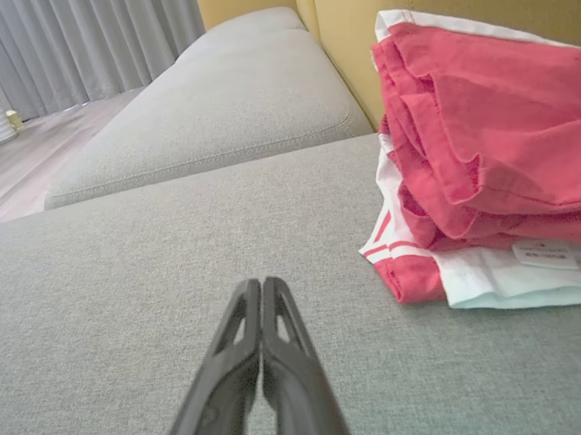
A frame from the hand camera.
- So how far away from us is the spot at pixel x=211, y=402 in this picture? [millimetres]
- Around 65 millimetres
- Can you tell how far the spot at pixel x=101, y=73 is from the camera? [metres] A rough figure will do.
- Around 3.66 metres
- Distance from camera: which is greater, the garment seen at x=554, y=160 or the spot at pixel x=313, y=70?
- The spot at pixel x=313, y=70
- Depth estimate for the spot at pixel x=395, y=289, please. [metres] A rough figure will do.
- Around 0.21 metres
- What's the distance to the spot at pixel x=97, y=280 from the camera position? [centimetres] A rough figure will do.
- Around 28 centimetres
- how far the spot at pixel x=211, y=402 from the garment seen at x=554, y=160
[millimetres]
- Around 189 millimetres
